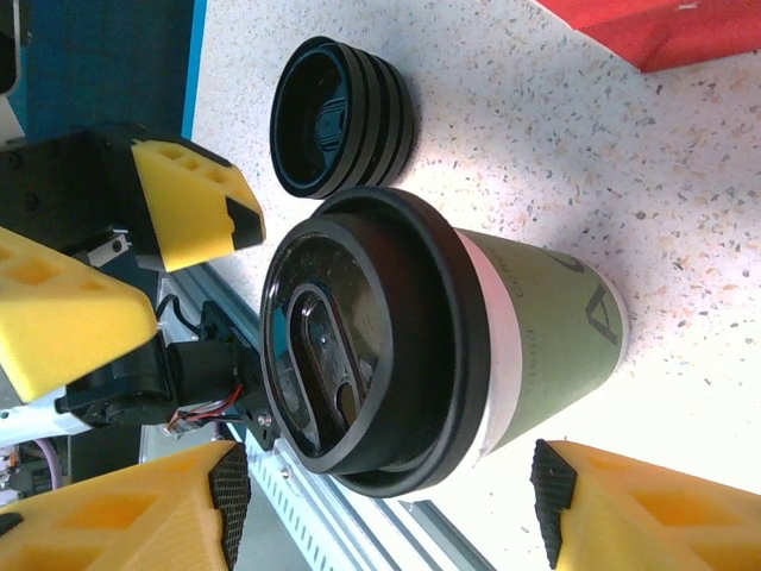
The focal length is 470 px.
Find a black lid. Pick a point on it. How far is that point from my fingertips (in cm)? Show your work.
Where the fingertips would meet: pixel (389, 463), depth ≈ 9.3 cm
Black lid: pixel (376, 330), depth ≈ 10.8 cm
Ahead = object depth − fingertip depth = 10.8 − 9.3 = 1.5 cm
Right of the fingertips ≈ -0.3 cm
Down from the fingertips ≈ -2.5 cm
Total distance = √(ahead² + right² + down²) = √(1.5² + (-0.3)² + (-2.5)²) = 2.9 cm
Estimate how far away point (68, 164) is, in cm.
18.2
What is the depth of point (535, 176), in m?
0.220
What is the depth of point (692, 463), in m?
0.172
